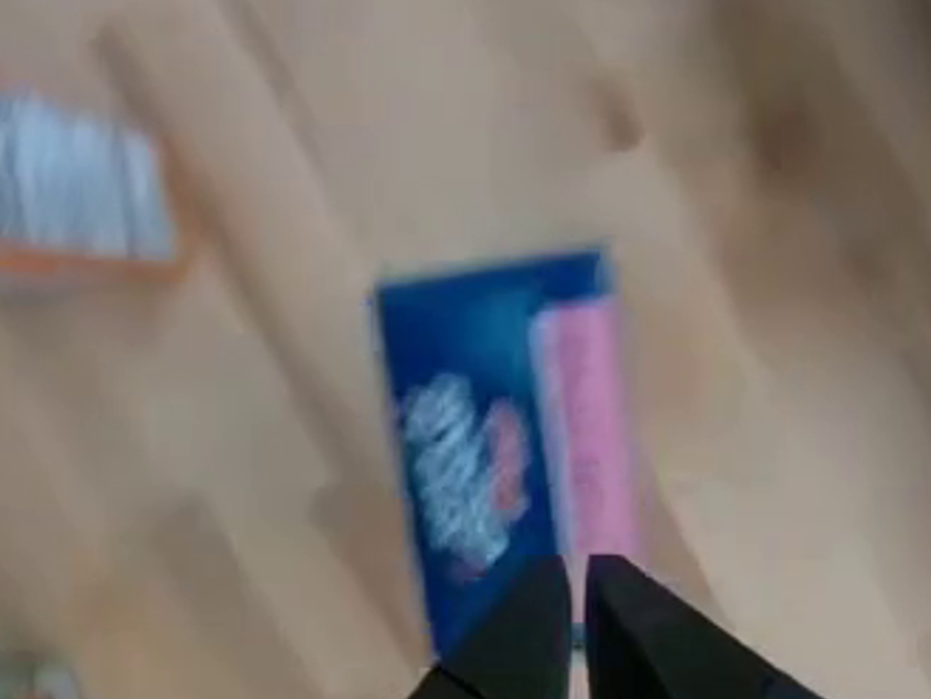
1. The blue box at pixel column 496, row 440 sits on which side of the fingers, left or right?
left
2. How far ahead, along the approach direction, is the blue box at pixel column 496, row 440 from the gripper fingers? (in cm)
5
